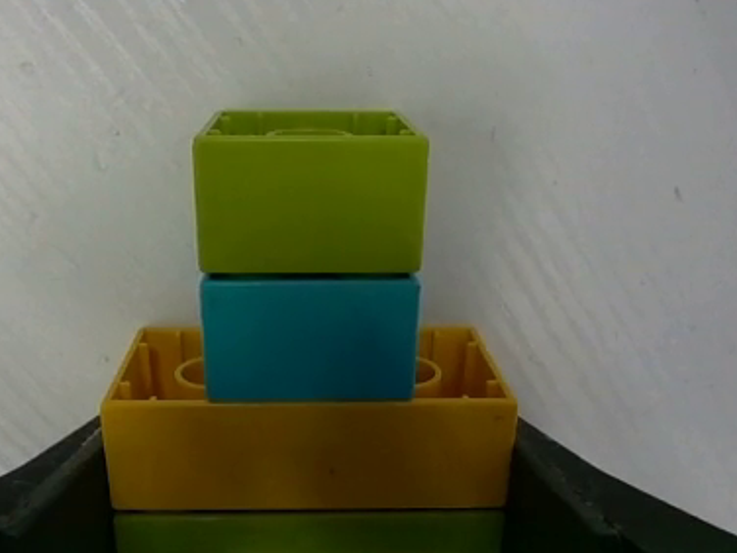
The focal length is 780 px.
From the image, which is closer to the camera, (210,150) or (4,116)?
(210,150)

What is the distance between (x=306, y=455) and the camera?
11.6 centimetres

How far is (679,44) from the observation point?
0.136 m

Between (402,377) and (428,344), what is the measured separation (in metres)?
0.029

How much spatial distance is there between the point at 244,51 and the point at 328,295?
1.85 inches

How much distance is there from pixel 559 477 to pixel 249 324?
0.156ft

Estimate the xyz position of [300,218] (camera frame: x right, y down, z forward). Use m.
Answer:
(-0.009, -0.008, 0.106)

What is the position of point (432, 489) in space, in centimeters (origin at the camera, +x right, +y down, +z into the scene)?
(1.0, 3.3, 12.1)

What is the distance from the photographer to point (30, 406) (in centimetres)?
14.5

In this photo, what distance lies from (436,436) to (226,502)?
3.4 cm

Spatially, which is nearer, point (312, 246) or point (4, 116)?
point (312, 246)

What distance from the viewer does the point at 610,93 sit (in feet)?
0.450

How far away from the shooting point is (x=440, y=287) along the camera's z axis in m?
0.145

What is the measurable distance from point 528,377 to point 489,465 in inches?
1.38

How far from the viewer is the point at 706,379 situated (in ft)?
0.511

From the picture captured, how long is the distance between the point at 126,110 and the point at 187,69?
0.041 feet

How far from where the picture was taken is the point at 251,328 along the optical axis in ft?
0.362

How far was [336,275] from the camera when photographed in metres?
0.111

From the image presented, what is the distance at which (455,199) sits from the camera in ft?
0.460

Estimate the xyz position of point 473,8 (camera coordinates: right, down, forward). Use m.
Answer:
(0.017, -0.044, 0.131)
